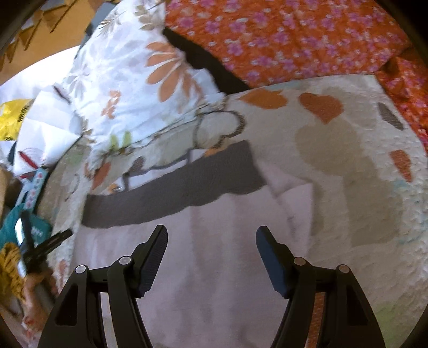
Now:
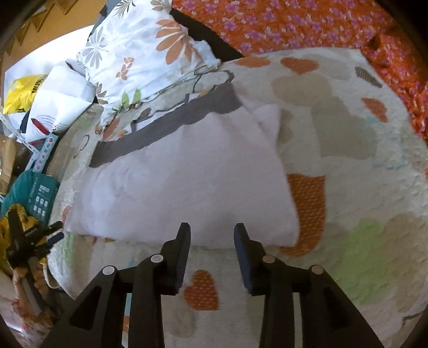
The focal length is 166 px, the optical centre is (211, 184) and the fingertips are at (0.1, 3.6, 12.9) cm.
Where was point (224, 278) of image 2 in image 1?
out of view
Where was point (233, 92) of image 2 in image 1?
[251, 159]
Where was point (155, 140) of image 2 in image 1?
[156, 217]
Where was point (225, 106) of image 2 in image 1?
[243, 182]
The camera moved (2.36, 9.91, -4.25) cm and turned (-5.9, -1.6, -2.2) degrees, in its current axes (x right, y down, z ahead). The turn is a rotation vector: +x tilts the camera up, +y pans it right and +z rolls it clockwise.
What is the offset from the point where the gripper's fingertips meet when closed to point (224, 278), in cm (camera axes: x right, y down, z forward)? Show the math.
In image 1: out of view, so can't triangulate
Depth ≈ 14.9 cm
Right of the camera ≈ 1.4 cm
Down from the camera ≈ 9.6 cm
From the fingertips = (right, down, depth) - fingertips = (1.4, 9.6, 14.9) - (0.1, 3.6, 12.9) = (1.3, 6.0, 2.0) cm
Between the fingers? no
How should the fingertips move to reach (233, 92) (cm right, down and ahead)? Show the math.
In image 1: (251, 159)
Lens distortion: too large to triangulate
Depth ≈ 23.9 cm
Right of the camera ≈ 3.6 cm
Down from the camera ≈ -15.1 cm
From the fingertips = (right, down, depth) - fingertips = (3.6, -15.1, 23.9) - (0.1, 3.6, 12.9) = (3.5, -18.7, 11.0) cm
Between the fingers? no
